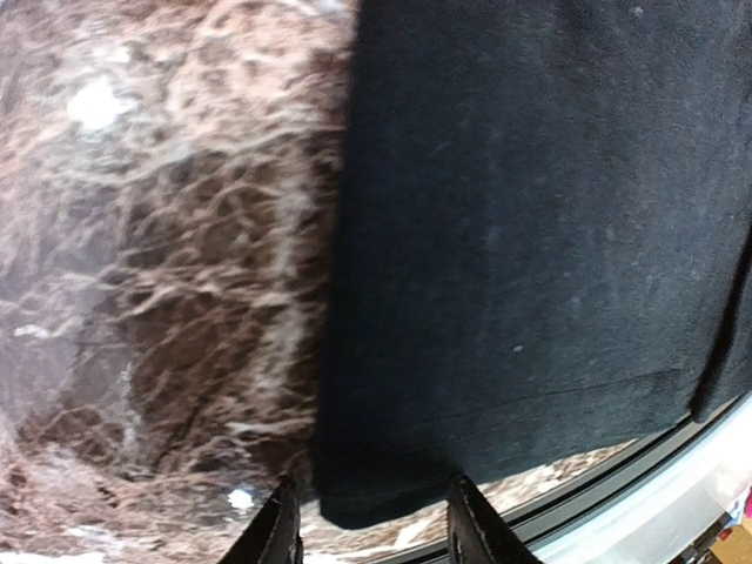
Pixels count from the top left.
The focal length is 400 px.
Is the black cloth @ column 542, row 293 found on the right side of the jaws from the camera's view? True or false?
True.
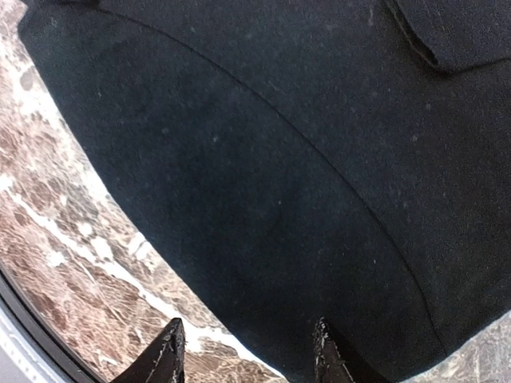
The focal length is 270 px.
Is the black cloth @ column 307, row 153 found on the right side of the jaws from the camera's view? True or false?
True.
